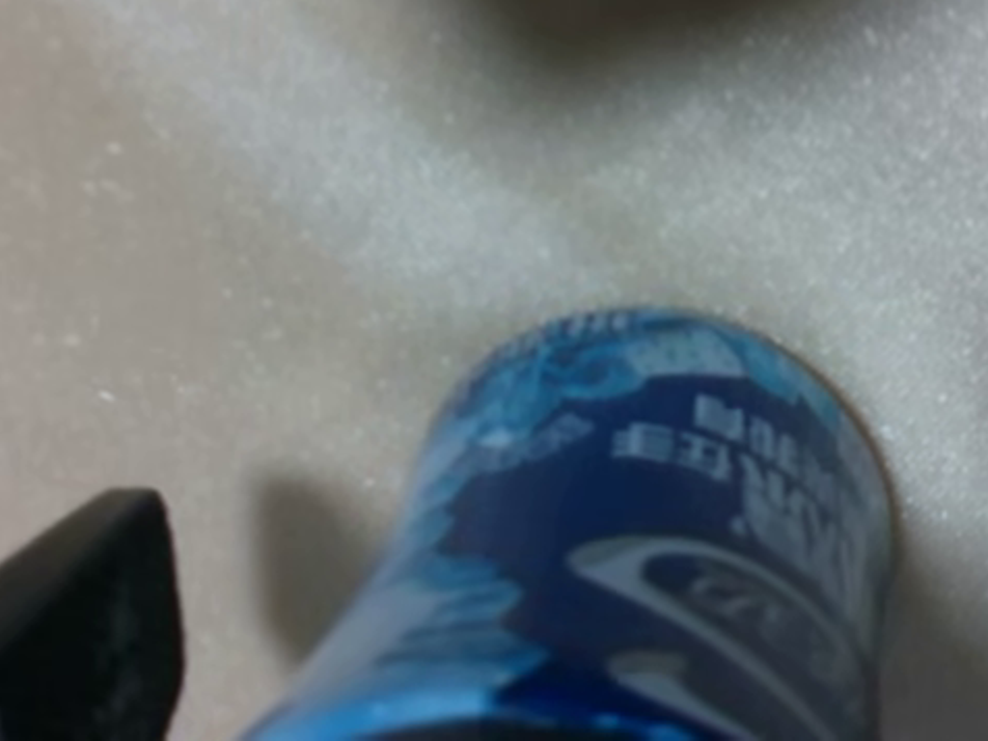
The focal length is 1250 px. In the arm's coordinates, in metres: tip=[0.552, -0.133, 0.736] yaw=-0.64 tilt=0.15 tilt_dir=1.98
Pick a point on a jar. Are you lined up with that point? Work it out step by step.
Jar: at (659, 578)
Going straight down, the gripper lands at: (670, 508)
Error right in the picture ≈ 0.002 m
Error up in the picture ≈ 0.018 m (as if seen from straight overhead; perspective puts the point's pixel below the landing spot)
Picture right, in the arm's axes = (cos(yaw), sin(yaw)) = (cos(-0.64), sin(-0.64)) = (0.802, -0.597)
Picture up, in the arm's axes = (-sin(yaw), cos(yaw)) = (0.597, 0.802)
Move = error right * picture right + error up * picture up = 0.002 * (0.802, -0.597) + 0.018 * (0.597, 0.802) = (0.012, 0.013) m
Goal = tip + move = (0.552, -0.133) + (0.012, 0.013) = (0.564, -0.120) m
Length of the move = sqrt(0.012^2 + 0.013^2) = 0.018 m
Lined up (within 0.02 m)? 0.018 < 0.02, so yes
